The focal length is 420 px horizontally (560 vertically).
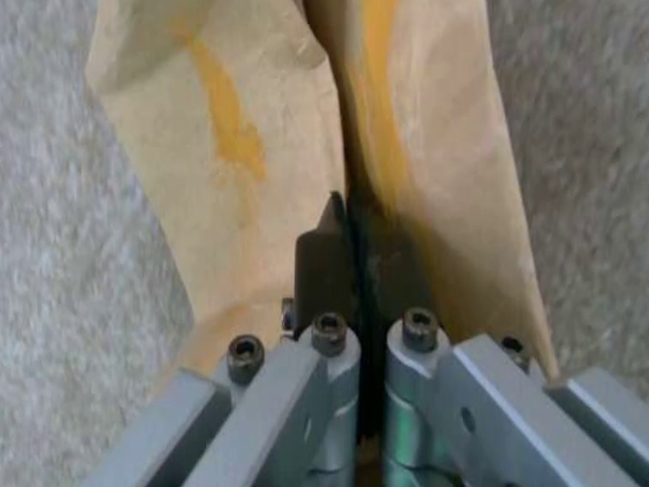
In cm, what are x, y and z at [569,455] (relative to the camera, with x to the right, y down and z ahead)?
(3.7, 2.4, 6.4)

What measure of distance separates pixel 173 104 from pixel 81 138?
79mm

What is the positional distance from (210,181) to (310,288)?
0.086 meters

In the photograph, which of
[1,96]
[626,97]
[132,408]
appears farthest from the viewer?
[1,96]

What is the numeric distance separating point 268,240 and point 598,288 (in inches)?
4.38

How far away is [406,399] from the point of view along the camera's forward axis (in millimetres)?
93

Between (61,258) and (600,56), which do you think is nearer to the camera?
(600,56)

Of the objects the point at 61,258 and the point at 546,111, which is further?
the point at 61,258

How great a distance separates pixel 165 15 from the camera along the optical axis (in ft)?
0.515

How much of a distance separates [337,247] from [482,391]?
5.0 cm

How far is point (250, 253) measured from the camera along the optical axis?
0.169 m

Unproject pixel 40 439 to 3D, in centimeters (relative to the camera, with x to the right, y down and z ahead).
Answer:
(-16.2, 8.4, 23.3)

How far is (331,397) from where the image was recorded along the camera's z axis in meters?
0.089

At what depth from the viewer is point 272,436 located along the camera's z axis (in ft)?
0.222

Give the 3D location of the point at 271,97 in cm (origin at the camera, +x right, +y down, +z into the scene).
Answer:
(-2.0, -4.2, 15.7)

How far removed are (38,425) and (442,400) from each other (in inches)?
9.59

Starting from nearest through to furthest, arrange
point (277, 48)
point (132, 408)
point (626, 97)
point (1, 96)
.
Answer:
point (626, 97) → point (277, 48) → point (132, 408) → point (1, 96)

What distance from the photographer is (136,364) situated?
0.201 metres

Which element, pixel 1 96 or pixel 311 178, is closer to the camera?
pixel 311 178

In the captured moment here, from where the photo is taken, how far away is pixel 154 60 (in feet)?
0.553

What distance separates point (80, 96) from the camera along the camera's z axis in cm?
21.6

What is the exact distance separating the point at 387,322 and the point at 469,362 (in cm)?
2.2

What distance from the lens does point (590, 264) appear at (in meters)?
0.128
